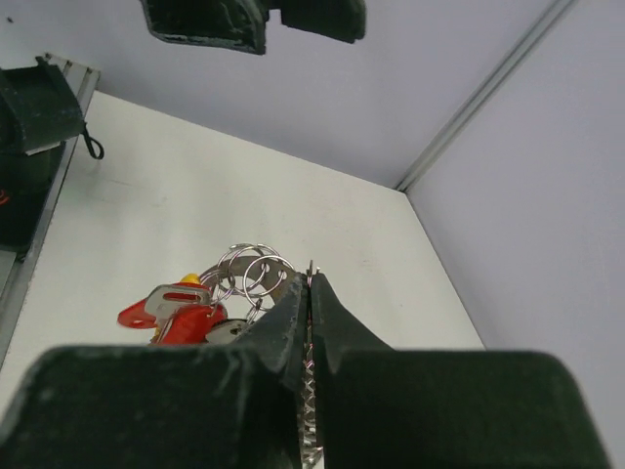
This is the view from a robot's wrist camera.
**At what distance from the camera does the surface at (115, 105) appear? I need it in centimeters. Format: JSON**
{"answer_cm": 62.2}

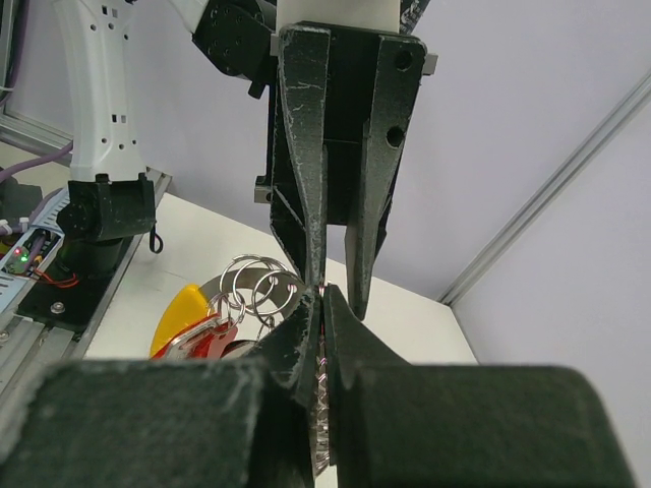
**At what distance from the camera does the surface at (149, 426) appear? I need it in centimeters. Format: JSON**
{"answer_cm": 3.1}

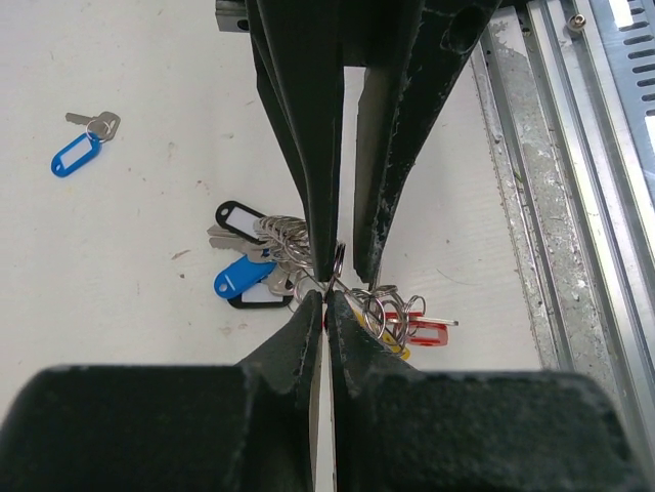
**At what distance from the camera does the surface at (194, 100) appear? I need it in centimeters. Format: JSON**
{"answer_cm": 32.1}

